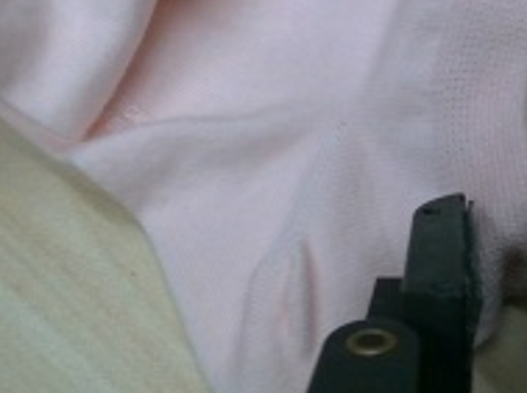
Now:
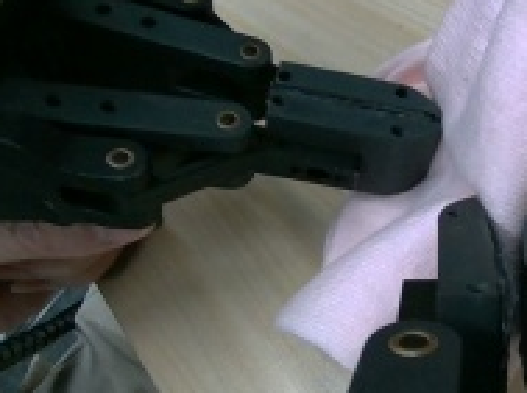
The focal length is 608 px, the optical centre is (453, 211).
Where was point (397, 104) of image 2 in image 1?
moved
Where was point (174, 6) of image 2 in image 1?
moved
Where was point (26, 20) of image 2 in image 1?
out of view
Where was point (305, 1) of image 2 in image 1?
out of view
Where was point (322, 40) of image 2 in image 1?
out of view
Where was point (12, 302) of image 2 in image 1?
out of view
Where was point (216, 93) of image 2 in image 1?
out of view
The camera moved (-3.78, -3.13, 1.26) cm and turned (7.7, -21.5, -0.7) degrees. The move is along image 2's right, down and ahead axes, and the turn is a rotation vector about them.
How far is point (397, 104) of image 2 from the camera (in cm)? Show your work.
Match in image 1: it moved, so can't triangulate
Depth by eye ≈ 13.8 cm
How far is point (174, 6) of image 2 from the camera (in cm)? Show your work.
Match in image 1: it moved, so can't triangulate
Depth by eye ≈ 14.3 cm
